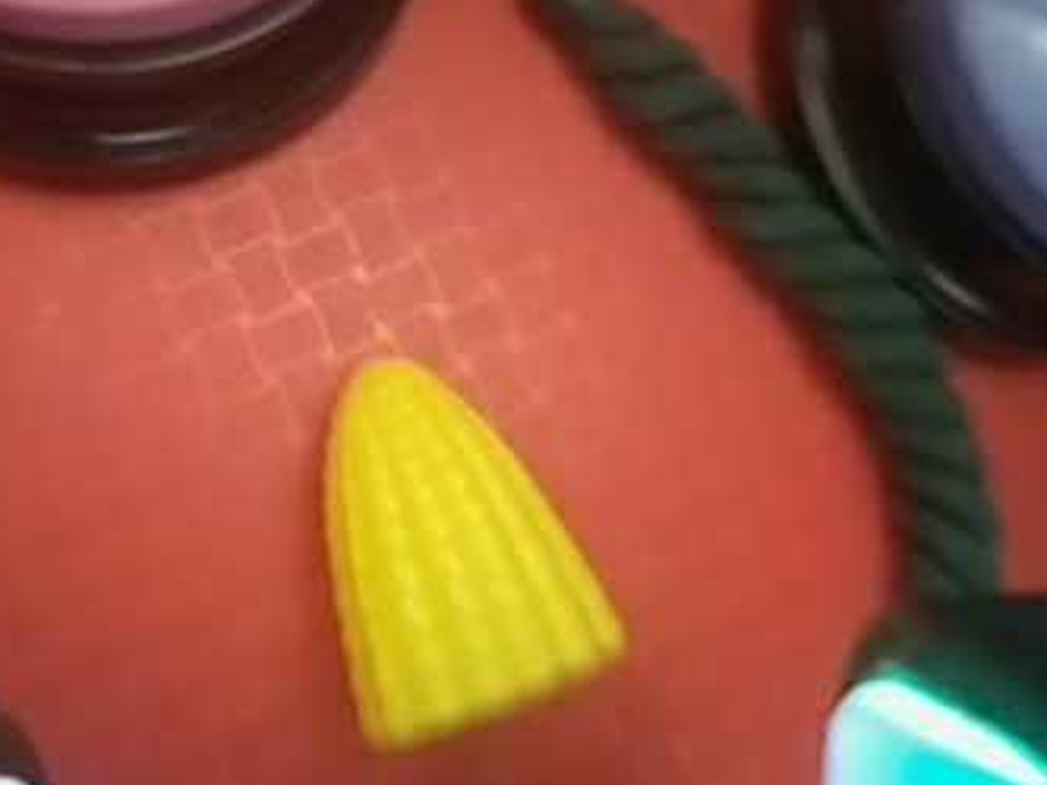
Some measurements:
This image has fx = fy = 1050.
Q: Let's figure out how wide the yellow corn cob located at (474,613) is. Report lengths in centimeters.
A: 2.5 centimeters
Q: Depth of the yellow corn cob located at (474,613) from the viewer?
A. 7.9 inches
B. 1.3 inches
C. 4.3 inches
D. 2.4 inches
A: C. 4.3 inches
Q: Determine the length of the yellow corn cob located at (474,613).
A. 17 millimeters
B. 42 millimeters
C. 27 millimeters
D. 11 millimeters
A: B. 42 millimeters
